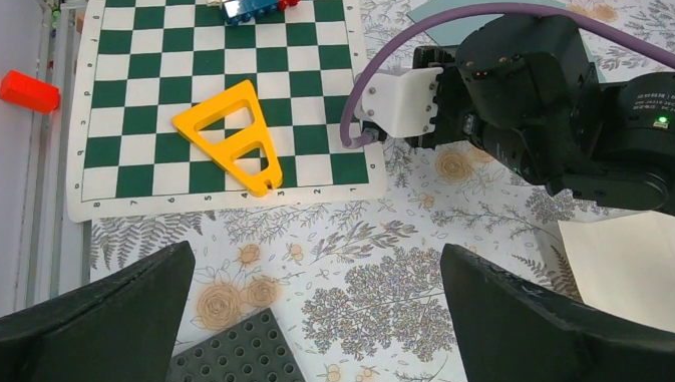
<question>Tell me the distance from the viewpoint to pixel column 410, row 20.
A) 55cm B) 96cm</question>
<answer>A</answer>
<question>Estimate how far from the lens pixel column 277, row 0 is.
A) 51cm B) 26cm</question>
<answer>A</answer>
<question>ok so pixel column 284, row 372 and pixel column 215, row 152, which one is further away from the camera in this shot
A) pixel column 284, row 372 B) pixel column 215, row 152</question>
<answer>B</answer>
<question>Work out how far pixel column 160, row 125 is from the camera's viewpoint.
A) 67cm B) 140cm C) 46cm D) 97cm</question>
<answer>C</answer>
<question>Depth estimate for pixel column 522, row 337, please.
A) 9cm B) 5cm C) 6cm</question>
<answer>A</answer>
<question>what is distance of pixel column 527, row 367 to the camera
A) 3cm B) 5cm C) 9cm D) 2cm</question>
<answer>C</answer>
